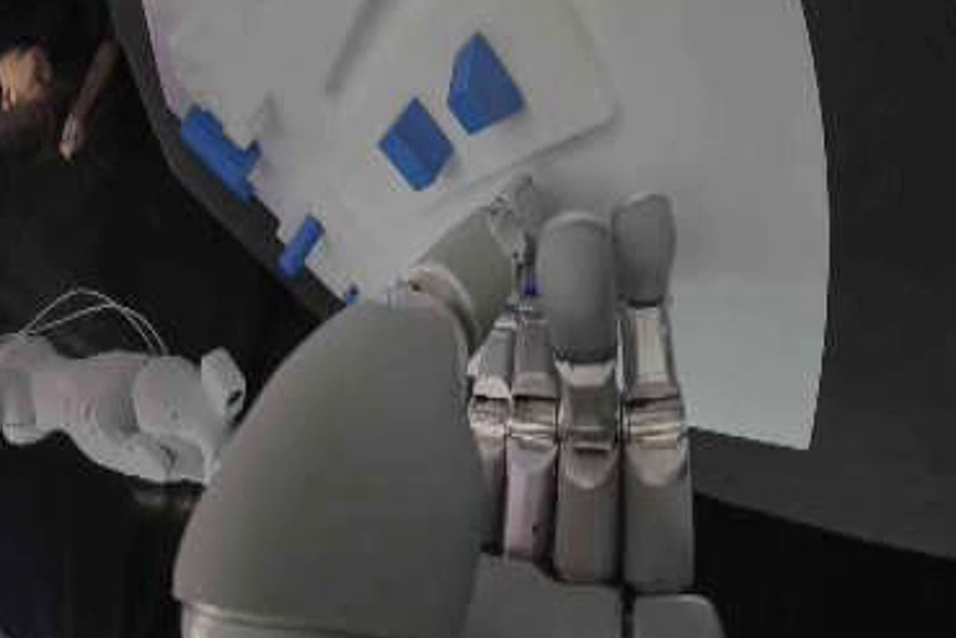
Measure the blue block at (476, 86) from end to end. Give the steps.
Actual size ~ 1.8 cm
Endpoints: (457, 58), (499, 120)
Apparent size = sqrt((499 - 457)**2 + (120 - 58)**2) = 75 px
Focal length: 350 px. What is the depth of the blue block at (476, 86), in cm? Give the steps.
Distance = focal length * actual size / apparent size = 350 * 1.8 / 75 = 8.4 cm
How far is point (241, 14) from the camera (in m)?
0.117
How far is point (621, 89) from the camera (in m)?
0.077
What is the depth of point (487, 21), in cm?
7.9
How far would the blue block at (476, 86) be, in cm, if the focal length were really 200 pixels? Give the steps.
Distance = focal length * actual size / apparent size = 200 * 1.8 / 75 = 4.8 cm
